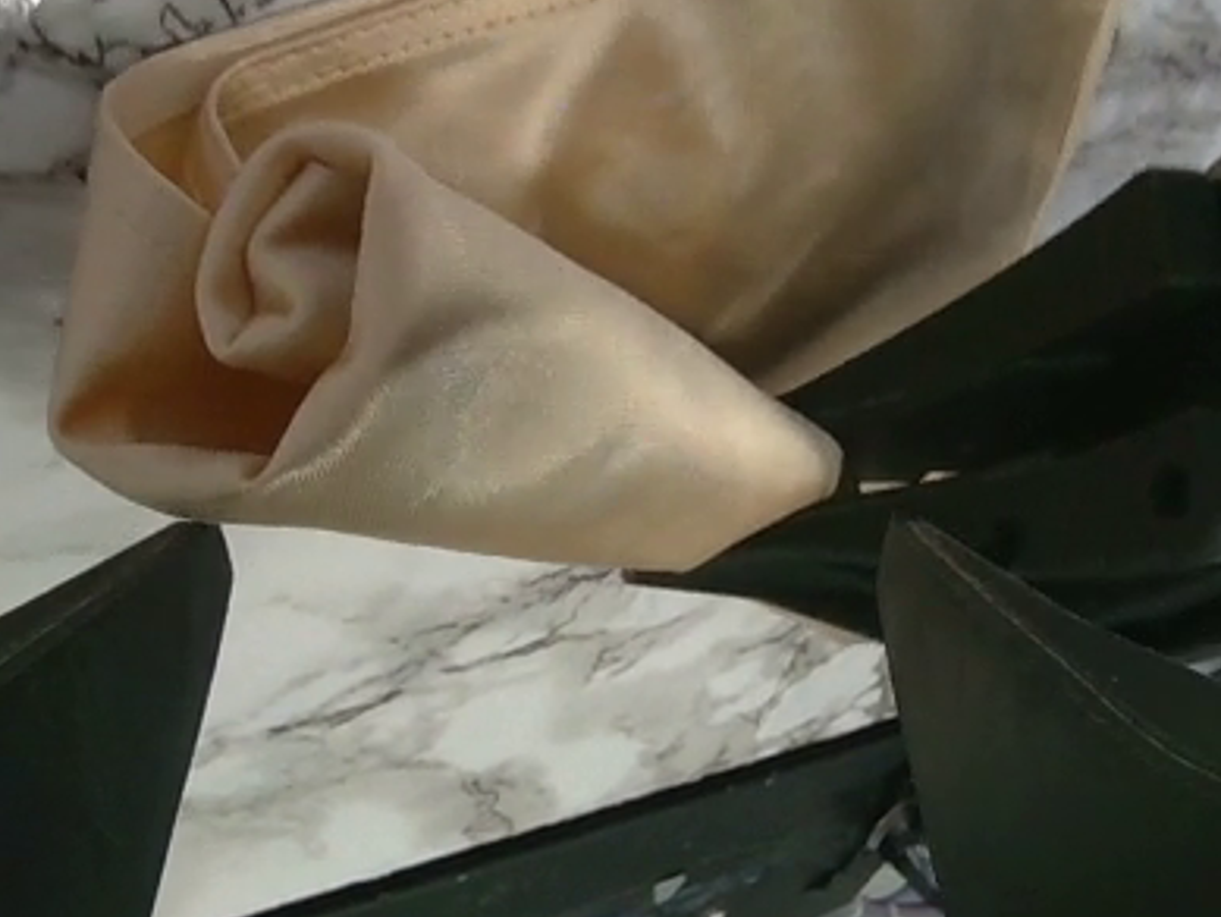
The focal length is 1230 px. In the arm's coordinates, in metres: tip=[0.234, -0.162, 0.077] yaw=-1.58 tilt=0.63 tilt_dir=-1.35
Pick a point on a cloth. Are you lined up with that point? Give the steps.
Cloth: at (472, 252)
Going straight down, the gripper lands at: (498, 491)
Offset right in the image ≈ 0.002 m
Offset up in the image ≈ 0.034 m
Image right, in the arm's axes = (cos(yaw), sin(yaw)) = (cos(-1.58), sin(-1.58)) = (-0.009, -1.000)
Image up, in the arm's axes = (-sin(yaw), cos(yaw)) = (1.000, -0.009)
Move = offset right * image right + offset up * image up = 0.002 * (-0.009, -1.000) + 0.034 * (1.000, -0.009) = (0.034, -0.002) m
New position = tip + move = (0.234, -0.162) + (0.034, -0.002) = (0.268, -0.164) m
Length of the move = sqrt(0.034^2 + (-0.002)^2) = 0.034 m
Lined up (within 0.02 m)? 0.034 >= 0.02, so no
